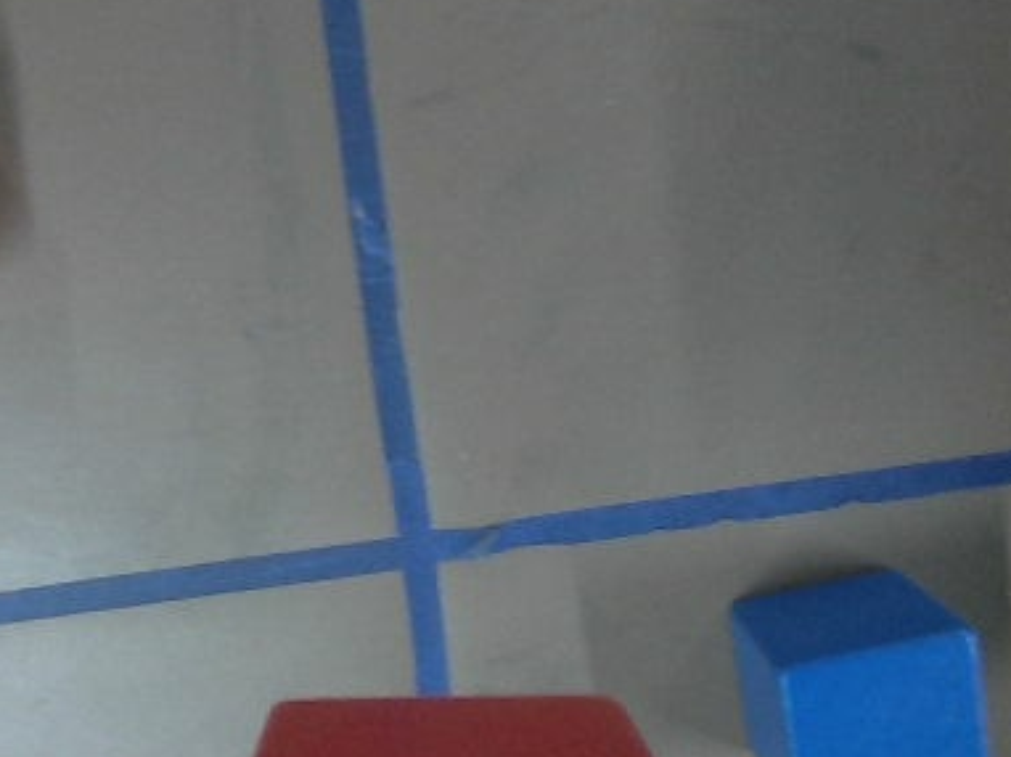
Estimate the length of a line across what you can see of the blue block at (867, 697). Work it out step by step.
Actual span ≈ 6.4 cm
Endpoints: (745, 721), (981, 676)
Span in pixels = sqrt((981 - 745)^2 + (721 - 676)^2) = 240 px
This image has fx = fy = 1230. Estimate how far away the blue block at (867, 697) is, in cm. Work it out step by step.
Distance from the camera = focal length * actual span / span in pixels = 1230 * 6.4 / 240 = 32.8 cm
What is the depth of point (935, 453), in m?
0.34
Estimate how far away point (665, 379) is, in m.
0.33
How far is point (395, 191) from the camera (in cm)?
32.1
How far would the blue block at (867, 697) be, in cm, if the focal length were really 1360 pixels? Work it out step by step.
Distance from the camera = focal length * actual span / span in pixels = 1360 * 6.4 / 240 = 36.3 cm
